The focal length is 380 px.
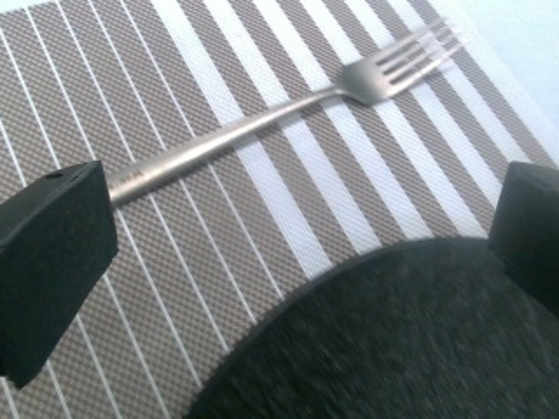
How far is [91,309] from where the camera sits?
123 mm

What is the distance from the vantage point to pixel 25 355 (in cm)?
6.1

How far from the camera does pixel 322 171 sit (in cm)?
15.5

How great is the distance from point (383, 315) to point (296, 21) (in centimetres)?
13.9

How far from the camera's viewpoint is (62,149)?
0.453 feet

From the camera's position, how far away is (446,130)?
0.573ft

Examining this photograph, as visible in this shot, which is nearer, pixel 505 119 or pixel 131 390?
pixel 131 390

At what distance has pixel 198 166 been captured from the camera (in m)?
0.146

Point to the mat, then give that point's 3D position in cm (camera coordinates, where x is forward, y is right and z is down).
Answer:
[196, 60], at (16.2, -3.6, -6.4)

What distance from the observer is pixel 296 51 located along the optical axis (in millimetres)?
174

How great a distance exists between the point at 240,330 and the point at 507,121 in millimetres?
160

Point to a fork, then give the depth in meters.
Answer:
[292,109], 0.162 meters

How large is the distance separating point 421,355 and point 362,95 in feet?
0.361

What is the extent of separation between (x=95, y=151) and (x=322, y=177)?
0.088 metres

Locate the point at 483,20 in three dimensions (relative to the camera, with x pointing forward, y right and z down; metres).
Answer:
(0.206, 0.112, -0.104)

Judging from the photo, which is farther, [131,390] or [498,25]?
[498,25]

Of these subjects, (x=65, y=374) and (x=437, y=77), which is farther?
(x=437, y=77)

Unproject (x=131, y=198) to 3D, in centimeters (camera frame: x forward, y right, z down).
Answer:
(13.7, -5.4, -0.4)

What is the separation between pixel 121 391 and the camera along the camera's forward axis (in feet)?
0.386
